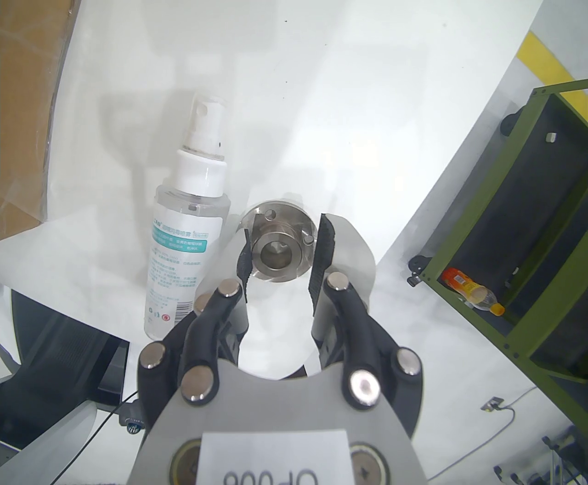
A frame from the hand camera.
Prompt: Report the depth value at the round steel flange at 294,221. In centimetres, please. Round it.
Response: It's about 13 centimetres away.

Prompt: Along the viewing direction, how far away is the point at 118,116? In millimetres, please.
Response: 124 millimetres from the camera.

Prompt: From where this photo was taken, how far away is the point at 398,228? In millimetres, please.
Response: Around 145 millimetres.

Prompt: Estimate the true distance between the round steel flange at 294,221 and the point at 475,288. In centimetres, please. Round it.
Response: ~75 centimetres

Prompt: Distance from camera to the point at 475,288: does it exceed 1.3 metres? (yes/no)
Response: no

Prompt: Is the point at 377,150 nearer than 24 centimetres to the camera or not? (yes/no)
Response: yes

